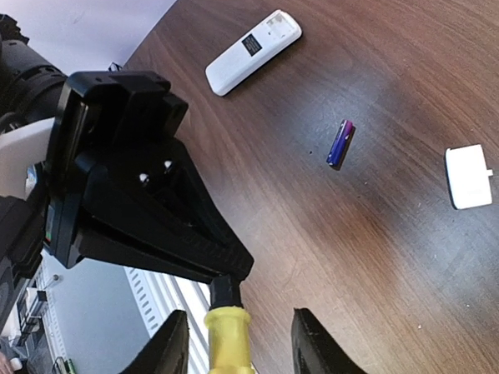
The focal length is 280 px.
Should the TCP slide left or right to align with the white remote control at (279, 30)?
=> right
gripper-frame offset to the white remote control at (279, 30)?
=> Right by 4.9 centimetres, then up by 11.9 centimetres, then forward by 28.7 centimetres
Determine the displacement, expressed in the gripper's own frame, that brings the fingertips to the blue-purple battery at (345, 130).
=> Right by 9.7 centimetres, then up by 2.5 centimetres, then forward by 17.4 centimetres
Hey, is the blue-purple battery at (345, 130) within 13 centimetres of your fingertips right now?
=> No
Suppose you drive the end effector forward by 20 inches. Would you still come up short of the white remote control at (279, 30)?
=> No
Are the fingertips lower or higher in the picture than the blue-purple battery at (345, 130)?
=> Lower
